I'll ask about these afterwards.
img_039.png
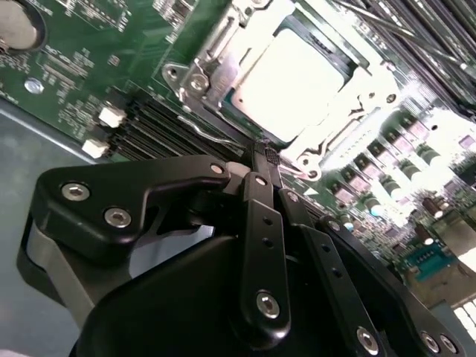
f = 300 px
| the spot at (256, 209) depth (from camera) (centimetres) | 9.7 |
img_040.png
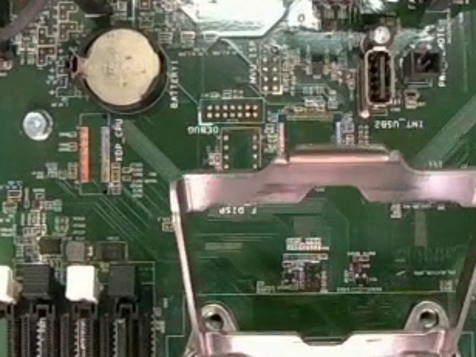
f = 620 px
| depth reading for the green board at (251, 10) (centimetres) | 16.4 |
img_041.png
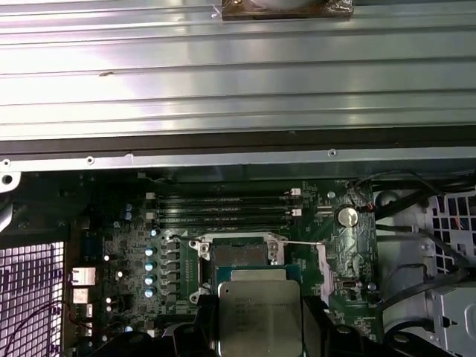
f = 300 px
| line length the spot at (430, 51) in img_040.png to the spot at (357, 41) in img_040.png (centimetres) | 2.0 |
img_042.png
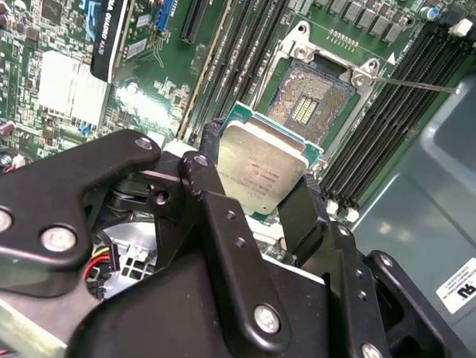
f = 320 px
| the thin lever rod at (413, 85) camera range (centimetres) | 22.2 |
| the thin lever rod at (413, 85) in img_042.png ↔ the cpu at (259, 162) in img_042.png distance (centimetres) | 14.8 |
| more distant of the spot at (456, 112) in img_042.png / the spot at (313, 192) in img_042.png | spot at (456, 112) in img_042.png |
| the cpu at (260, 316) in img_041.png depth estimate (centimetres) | 14.9 |
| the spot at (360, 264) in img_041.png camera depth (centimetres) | 30.0 |
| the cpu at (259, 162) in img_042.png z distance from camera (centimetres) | 14.7 |
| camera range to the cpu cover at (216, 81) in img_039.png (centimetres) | 13.6 |
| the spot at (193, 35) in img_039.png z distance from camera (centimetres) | 13.3 |
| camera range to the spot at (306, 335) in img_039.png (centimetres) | 6.9 |
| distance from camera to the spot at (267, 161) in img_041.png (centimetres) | 16.5 |
